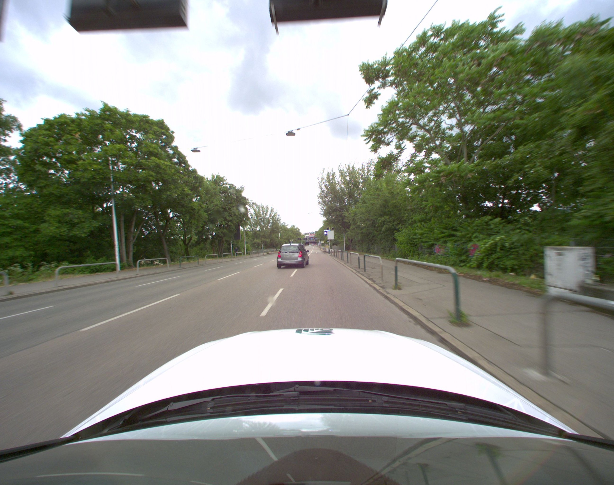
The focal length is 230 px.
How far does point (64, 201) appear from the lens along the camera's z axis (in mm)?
15754

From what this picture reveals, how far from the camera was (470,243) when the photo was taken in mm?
9911

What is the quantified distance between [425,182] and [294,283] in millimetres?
7350

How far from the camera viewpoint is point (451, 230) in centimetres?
1253

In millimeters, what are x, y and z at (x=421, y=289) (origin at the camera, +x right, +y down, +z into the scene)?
(3193, 1391, 6687)

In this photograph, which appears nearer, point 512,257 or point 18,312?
point 18,312

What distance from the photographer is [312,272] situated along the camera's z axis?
39.2 feet

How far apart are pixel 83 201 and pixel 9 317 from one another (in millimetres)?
17331

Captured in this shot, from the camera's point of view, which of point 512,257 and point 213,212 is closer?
point 512,257

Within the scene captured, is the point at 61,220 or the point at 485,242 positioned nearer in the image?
the point at 485,242

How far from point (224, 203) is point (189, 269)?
18.9m

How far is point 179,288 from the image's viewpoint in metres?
8.35

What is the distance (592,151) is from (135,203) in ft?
72.1

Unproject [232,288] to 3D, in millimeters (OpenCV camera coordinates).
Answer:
(-2779, 1628, 8090)

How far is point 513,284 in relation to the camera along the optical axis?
669cm

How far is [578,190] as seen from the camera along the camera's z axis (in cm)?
593

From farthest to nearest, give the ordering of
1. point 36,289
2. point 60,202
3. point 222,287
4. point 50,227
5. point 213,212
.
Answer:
point 213,212 > point 60,202 > point 50,227 > point 36,289 > point 222,287

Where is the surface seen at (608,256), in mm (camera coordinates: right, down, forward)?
(7072, 362, 5460)

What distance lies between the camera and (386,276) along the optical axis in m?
9.40

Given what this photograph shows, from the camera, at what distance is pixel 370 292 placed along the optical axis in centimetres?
707

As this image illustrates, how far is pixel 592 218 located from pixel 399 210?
16.1 m

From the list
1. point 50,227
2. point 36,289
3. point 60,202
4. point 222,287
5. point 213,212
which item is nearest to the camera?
point 222,287

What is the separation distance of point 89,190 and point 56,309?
612 inches
